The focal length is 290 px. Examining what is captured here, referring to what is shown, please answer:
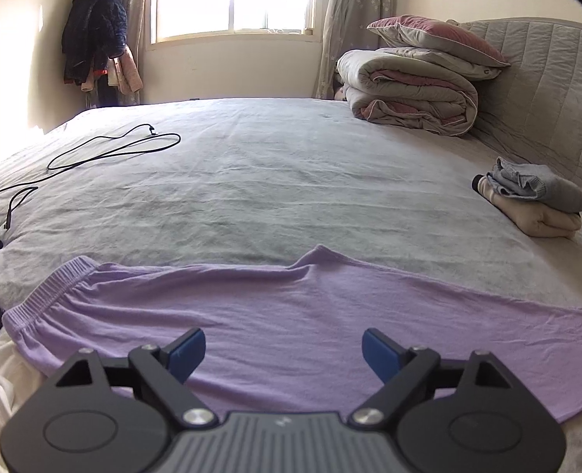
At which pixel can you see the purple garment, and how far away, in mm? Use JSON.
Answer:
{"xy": [287, 320], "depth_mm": 212}

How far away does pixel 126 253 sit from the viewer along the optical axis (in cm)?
27.4

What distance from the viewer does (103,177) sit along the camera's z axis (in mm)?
461

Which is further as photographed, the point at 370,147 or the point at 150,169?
the point at 370,147

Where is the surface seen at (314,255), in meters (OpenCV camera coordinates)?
(0.022, 0.017, 0.272)

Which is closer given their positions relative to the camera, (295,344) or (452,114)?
(295,344)

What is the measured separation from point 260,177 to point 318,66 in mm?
2206

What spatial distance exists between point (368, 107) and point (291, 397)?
1.016 meters

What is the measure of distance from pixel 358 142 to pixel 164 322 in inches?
24.41

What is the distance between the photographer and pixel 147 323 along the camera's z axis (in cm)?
19.6

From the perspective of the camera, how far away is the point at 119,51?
5.259 feet

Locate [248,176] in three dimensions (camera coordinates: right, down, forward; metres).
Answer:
(-0.066, -0.095, 0.452)

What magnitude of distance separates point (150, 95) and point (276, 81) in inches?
43.36

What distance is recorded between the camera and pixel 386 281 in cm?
25.2

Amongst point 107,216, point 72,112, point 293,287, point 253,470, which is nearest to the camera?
point 253,470

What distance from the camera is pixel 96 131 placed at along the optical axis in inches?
33.63

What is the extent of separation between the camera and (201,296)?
0.741ft

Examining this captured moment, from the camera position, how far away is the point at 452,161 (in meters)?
0.639
